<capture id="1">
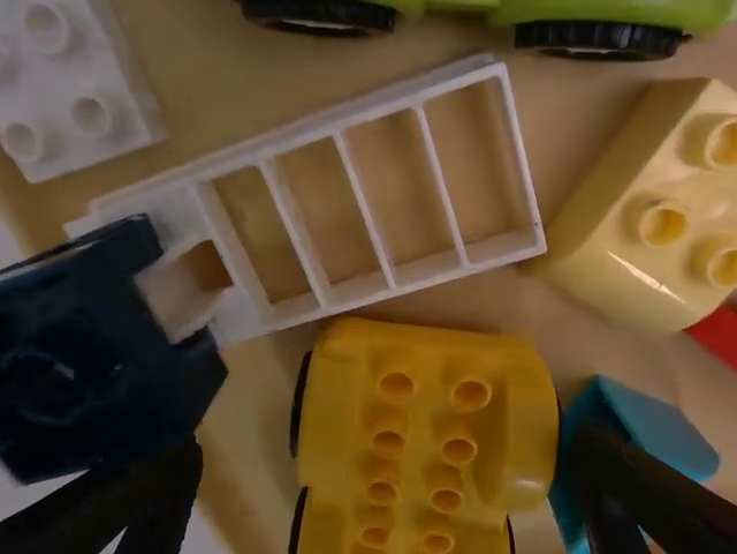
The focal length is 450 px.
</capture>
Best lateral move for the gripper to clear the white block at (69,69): right.
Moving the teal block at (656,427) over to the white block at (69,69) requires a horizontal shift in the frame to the left.
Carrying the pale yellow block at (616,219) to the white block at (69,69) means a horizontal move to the left in the frame.
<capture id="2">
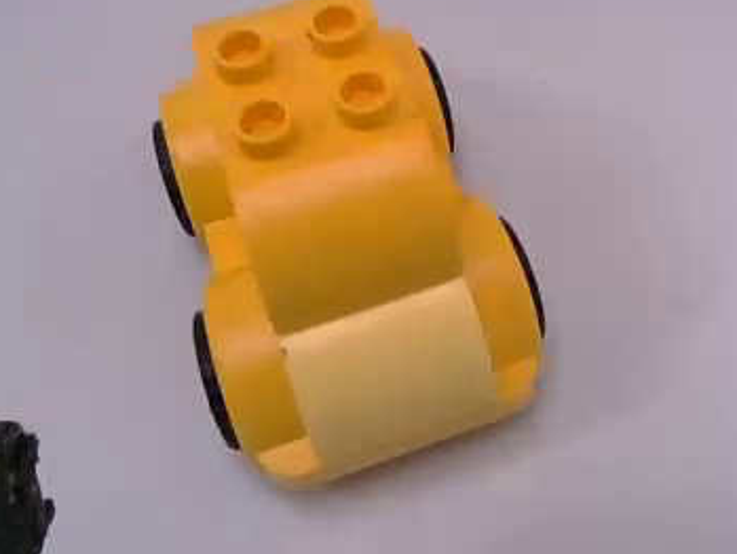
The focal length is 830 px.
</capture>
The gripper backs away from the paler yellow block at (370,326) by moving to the right.
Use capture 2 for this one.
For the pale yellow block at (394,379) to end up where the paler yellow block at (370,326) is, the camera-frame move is 0.4 centimeters to the left, 0.9 centimeters up and 0.2 centimeters back.
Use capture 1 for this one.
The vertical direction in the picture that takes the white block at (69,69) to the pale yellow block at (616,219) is down.
